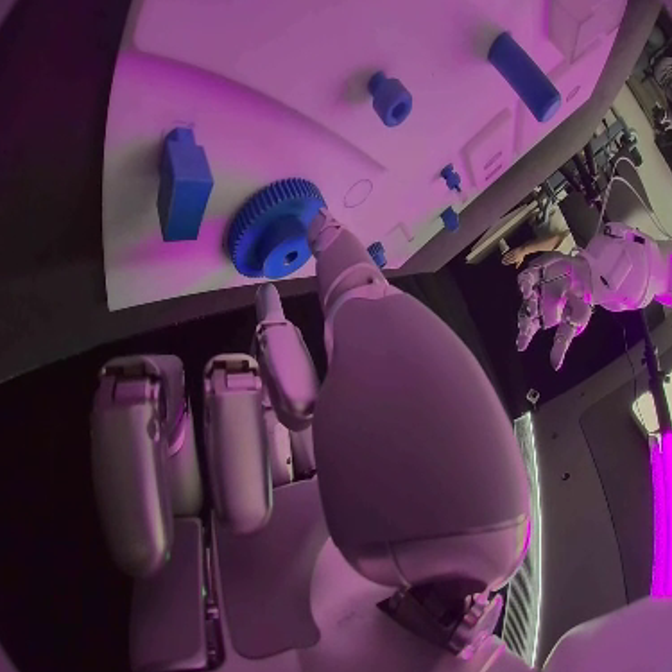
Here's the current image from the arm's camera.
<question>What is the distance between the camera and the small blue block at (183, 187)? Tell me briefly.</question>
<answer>Somewhere near 57 mm.</answer>
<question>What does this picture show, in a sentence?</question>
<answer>A robotic hand has its thumb and a finger by a large blue gear on a light-coloured board with other blue parts, while a second robotic hand is visible off to the right.</answer>
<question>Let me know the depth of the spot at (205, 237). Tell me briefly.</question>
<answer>Close to 113 mm.</answer>
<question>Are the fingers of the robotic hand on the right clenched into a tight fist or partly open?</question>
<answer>They are partly open.</answer>
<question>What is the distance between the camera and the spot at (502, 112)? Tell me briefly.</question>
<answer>Looks like 140 mm.</answer>
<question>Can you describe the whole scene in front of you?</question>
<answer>A robotic hand is reaching toward a pale board that holds several blue parts, including a large toothed gear, a block with a narrower top and a cylindrical rod. Another robotic hand is visible to the right, with cables and equipment behind it. Pink-purple light tints much of the scene.</answer>
